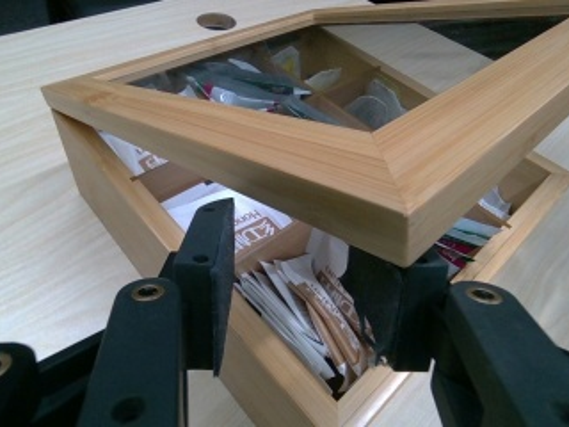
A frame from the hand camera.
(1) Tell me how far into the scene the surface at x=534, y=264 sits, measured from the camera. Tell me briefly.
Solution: About 12 inches from the camera.
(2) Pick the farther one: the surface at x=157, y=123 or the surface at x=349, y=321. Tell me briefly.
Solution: Farther: the surface at x=349, y=321
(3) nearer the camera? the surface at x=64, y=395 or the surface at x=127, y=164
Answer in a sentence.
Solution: That would be the surface at x=64, y=395.
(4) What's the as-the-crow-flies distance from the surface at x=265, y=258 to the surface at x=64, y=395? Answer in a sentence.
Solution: It's about 5 inches.
